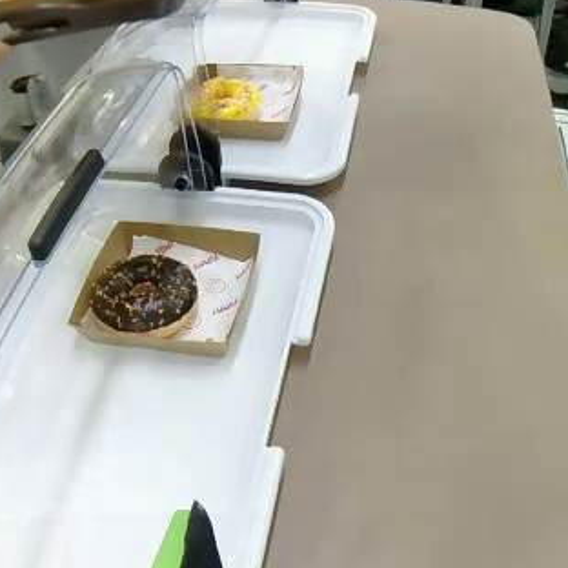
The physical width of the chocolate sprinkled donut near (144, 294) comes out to 0.089 m.
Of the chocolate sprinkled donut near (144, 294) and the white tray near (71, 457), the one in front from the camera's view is the white tray.
